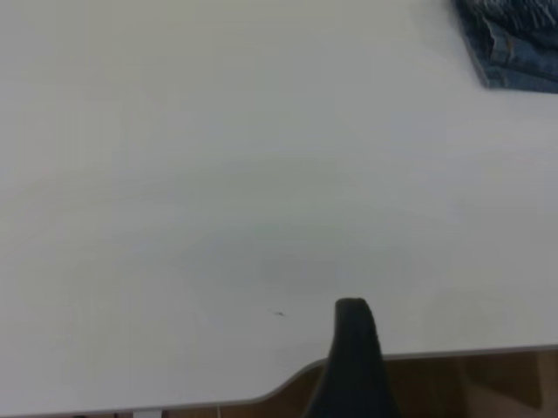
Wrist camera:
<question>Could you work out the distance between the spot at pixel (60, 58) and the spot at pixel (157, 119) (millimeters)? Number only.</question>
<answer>129</answer>
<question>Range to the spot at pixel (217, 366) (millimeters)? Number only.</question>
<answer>371</answer>
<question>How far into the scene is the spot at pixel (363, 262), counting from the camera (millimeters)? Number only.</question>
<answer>411</answer>
